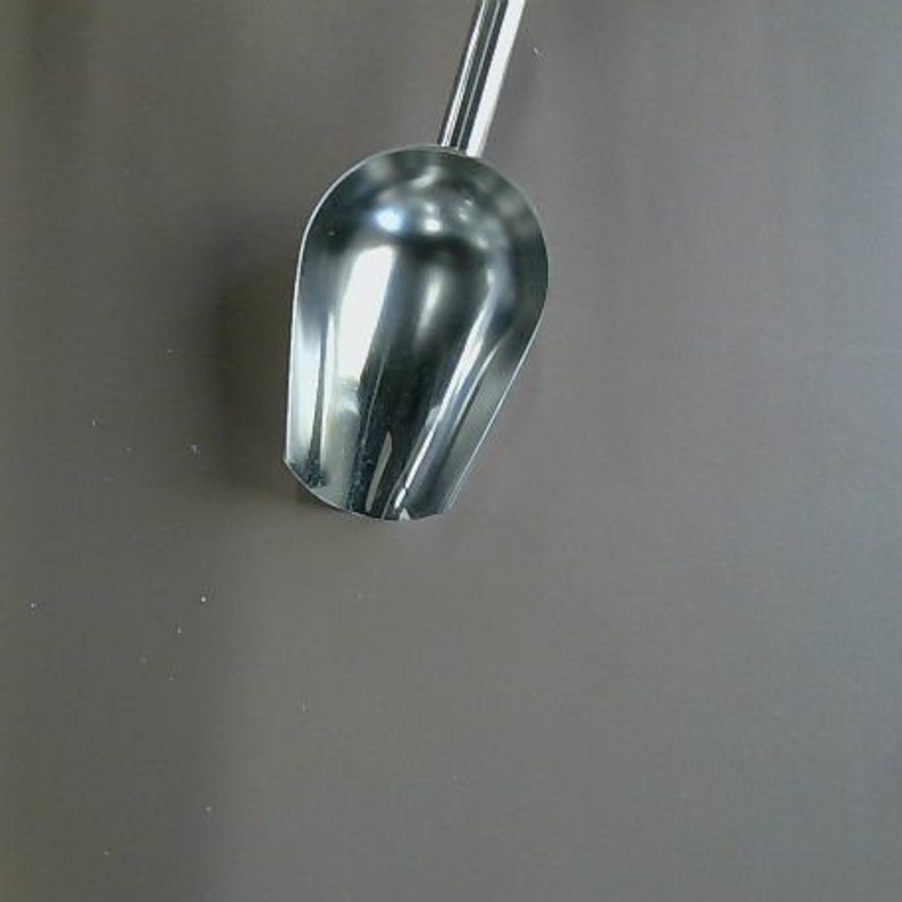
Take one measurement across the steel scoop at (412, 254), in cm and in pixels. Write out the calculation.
Actual span ≈ 9.4 cm
Edge pixels: (304, 241), (547, 271)
Span in the image = √((547 − 304)² + (271 − 241)²) = 245 px
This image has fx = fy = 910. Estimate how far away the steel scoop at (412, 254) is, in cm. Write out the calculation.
Distance = focal length × actual span / span in the image = 910 × 9.4 / 245 = 34.9 cm
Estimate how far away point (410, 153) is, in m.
0.342
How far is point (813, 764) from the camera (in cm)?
38.6
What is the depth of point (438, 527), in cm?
38.5
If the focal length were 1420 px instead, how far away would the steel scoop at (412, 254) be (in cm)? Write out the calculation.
Distance = focal length × actual span / span in the image = 1420 × 9.4 / 245 = 54.5 cm
